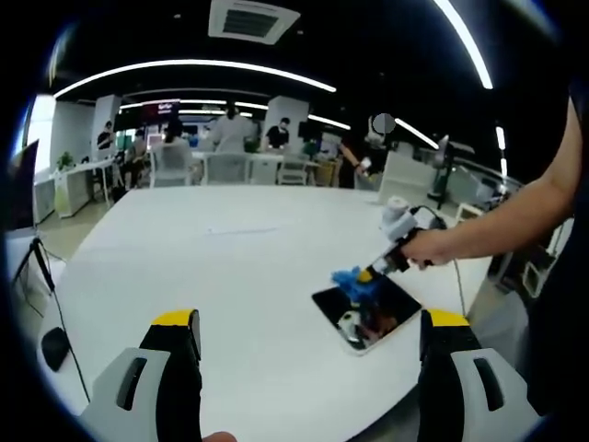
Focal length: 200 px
Checking point (x=219, y=92) against the white table located at (x=230, y=268), the farther from the camera turns out to be point (x=219, y=92).
Checking point (x=354, y=178) against point (x=460, y=153), the farther from the camera turns out to be point (x=460, y=153).
Checking point (x=217, y=176) against point (x=260, y=238), the farther from the camera turns out to be point (x=217, y=176).
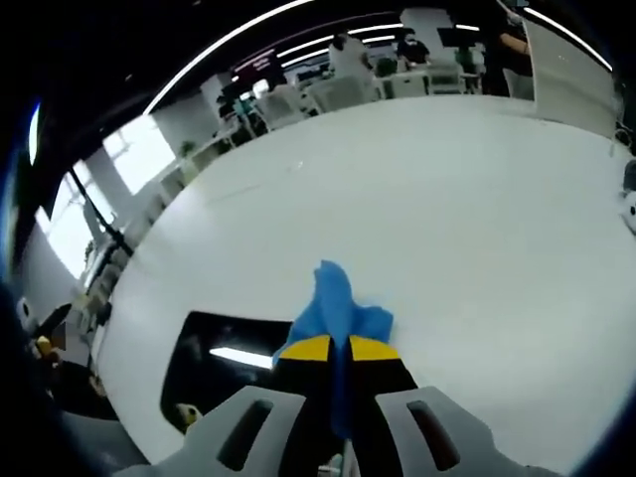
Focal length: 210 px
Checking the blue cloth located at (x=338, y=298) against point (x=352, y=103), the farther from the camera turns out to be point (x=352, y=103).
Checking the white tabletop located at (x=447, y=219) against point (x=488, y=276), the farther from the camera turns out to be the white tabletop located at (x=447, y=219).
Checking point (x=158, y=242) against point (x=290, y=302), the farther from the camera turns out to be point (x=158, y=242).
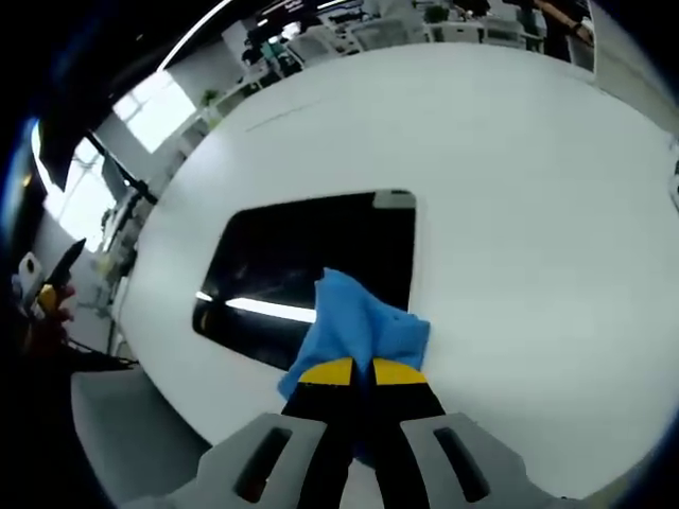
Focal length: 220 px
Checking the blue cloth located at (x=354, y=325) against the white desk located at (x=509, y=160), the farther from the camera turns out to be the white desk.
Checking point (x=472, y=304) against point (x=186, y=366), the farther from the camera turns out to be point (x=186, y=366).
Checking point (x=412, y=99) against point (x=503, y=170), the farther from the camera turns out to be point (x=412, y=99).
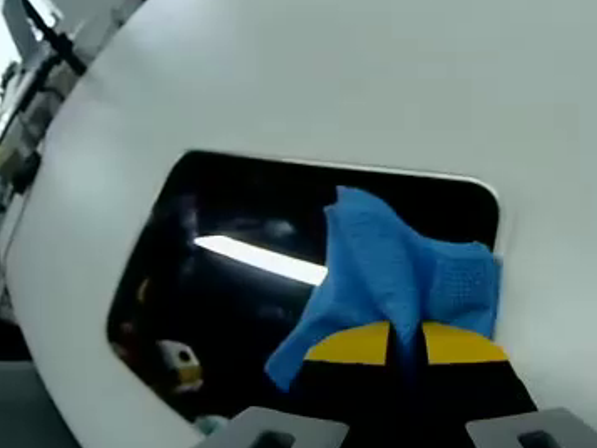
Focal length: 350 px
Checking point (x=303, y=57) against the blue cleaning cloth located at (x=395, y=276), the farther from the camera turns out to be point (x=303, y=57).
Checking point (x=507, y=91) against point (x=587, y=340), the farther from the camera turns out to be point (x=507, y=91).
Checking point (x=131, y=386) against point (x=566, y=50), the farther from the camera turns out to be point (x=131, y=386).
